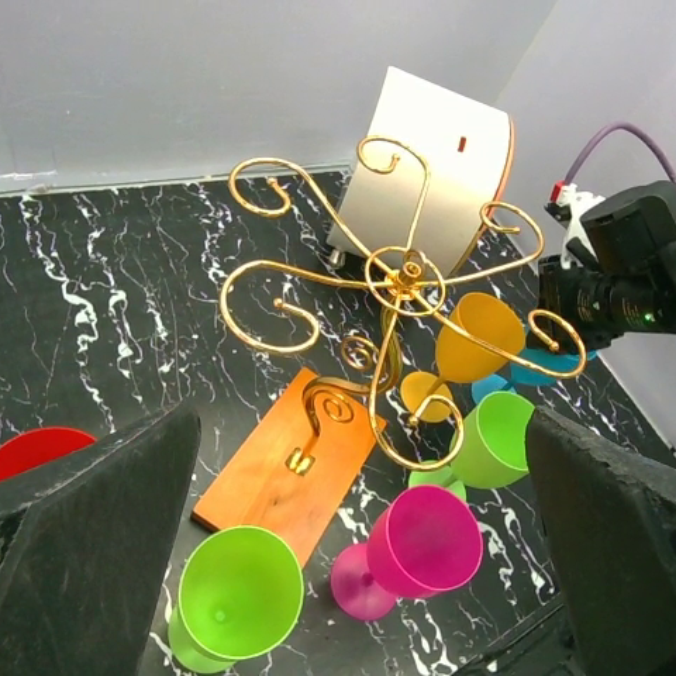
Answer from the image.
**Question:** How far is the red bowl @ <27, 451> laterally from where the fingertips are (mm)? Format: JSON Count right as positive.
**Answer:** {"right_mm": -235}

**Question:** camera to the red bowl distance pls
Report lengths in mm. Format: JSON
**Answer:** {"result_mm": 380}

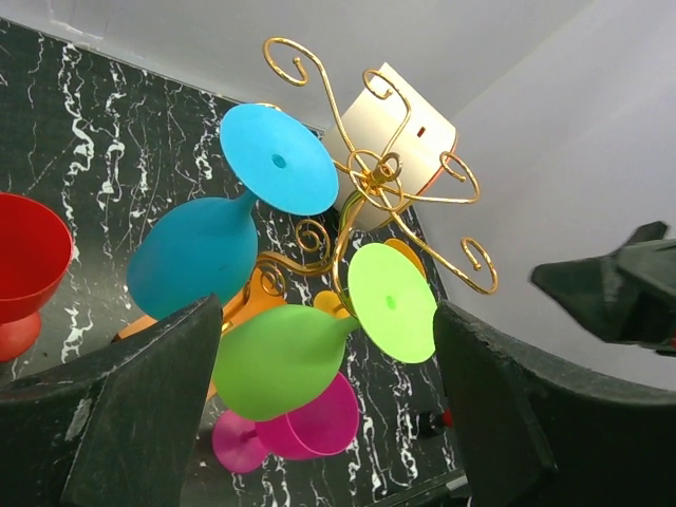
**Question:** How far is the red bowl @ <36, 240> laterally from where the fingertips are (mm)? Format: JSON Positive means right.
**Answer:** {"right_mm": -231}

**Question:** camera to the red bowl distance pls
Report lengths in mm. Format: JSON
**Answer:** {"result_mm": 323}

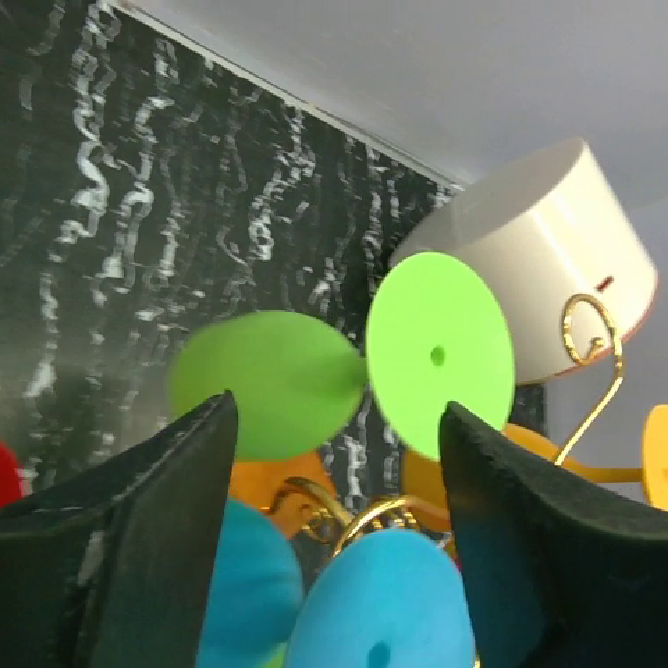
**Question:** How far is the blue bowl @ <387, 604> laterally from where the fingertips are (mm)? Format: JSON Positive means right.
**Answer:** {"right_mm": 15}

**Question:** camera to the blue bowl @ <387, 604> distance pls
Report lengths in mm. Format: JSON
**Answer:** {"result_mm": 159}

